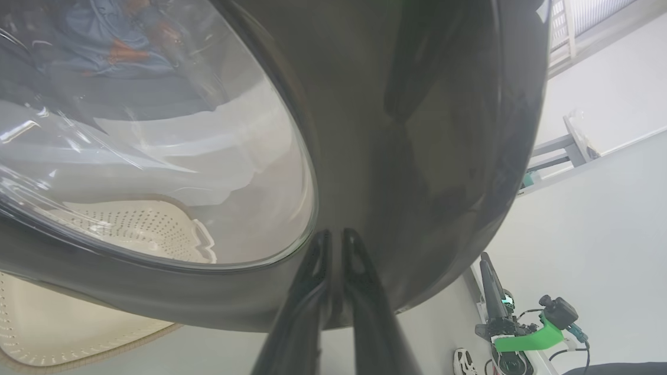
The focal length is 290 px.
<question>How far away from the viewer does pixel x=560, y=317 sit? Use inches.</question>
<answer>Its depth is about 15.2 in.</answer>
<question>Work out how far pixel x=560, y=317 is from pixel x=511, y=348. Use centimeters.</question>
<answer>I'd say 8.4 cm.</answer>
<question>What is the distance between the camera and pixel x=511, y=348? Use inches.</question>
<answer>Somewhere near 15.5 in.</answer>
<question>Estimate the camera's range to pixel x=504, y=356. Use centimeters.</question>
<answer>40.0 cm, roughly.</answer>
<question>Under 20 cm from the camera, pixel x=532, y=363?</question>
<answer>No</answer>
